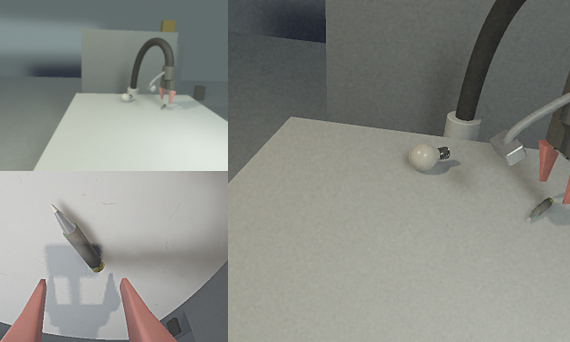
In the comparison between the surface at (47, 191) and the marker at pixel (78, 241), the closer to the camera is the surface at (47, 191).
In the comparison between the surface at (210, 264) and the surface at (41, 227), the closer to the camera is the surface at (41, 227).
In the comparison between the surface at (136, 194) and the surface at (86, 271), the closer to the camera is the surface at (136, 194).
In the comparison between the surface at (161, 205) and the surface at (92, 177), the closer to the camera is the surface at (92, 177).
